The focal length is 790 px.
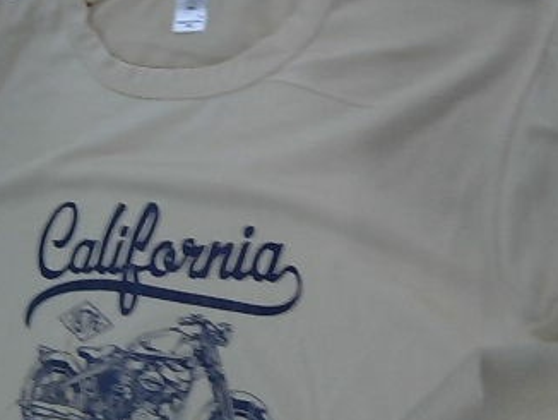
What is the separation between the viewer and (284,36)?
41.8 cm

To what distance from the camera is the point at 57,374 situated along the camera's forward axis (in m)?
0.46

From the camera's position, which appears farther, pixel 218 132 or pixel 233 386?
pixel 218 132

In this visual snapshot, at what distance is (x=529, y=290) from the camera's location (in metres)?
0.34

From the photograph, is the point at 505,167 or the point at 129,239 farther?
the point at 129,239

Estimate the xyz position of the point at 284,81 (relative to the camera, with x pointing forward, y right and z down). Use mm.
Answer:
(415, 3, -68)

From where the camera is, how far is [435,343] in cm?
35.6

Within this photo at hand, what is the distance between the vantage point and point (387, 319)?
1.215 feet

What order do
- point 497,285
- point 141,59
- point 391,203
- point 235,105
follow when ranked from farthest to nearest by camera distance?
point 141,59 > point 235,105 > point 391,203 > point 497,285

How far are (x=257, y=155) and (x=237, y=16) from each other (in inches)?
3.35

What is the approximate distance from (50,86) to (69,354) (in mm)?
168

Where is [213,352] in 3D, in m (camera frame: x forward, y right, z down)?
(0.410, -0.034, 0.073)

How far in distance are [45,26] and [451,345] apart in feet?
1.05

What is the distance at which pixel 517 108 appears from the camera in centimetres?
35.8

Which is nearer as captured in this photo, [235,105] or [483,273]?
[483,273]

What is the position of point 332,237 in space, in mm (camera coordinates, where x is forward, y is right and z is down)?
(386, 26, 13)

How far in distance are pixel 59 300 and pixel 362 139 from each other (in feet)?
0.69

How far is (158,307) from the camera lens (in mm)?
432

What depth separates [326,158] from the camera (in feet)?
1.29

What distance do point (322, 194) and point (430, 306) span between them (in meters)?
0.07

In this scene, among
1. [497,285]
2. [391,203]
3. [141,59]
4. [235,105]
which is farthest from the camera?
[141,59]

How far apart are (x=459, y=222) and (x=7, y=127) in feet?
0.99

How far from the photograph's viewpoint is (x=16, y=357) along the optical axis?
0.48 metres
